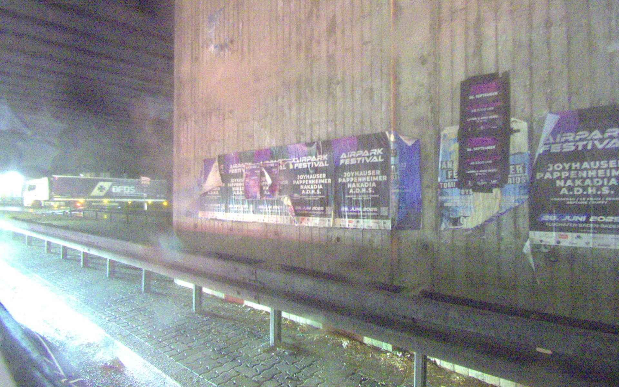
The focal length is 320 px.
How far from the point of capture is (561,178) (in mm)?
2038

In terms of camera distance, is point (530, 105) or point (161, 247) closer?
point (530, 105)

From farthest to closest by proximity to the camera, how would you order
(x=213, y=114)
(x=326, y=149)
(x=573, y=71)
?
(x=213, y=114)
(x=326, y=149)
(x=573, y=71)

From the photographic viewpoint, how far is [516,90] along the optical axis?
2.18 m

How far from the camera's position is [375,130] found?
9.34 ft

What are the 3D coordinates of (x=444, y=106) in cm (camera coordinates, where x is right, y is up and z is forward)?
(109, 65, 250)

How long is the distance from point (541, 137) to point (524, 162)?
0.59 ft

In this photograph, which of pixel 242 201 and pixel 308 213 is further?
pixel 242 201

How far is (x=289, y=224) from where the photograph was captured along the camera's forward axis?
348 centimetres

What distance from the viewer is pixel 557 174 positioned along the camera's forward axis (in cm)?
203

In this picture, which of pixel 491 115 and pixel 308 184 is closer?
pixel 491 115

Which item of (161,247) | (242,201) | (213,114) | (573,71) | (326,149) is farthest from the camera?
(161,247)

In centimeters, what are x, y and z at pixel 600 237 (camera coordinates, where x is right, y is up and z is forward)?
(176, -26, 191)

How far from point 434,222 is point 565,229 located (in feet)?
2.68

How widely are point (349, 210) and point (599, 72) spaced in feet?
6.34

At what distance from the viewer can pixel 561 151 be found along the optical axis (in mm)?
2026

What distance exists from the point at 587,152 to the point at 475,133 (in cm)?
64

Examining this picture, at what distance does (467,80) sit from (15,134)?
75.9 feet

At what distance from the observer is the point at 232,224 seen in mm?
4093

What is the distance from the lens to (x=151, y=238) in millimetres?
10600

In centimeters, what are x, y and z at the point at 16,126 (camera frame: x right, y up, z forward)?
(-1441, 319, 1606)

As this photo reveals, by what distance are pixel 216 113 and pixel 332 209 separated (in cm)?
235

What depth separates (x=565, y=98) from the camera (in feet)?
6.71
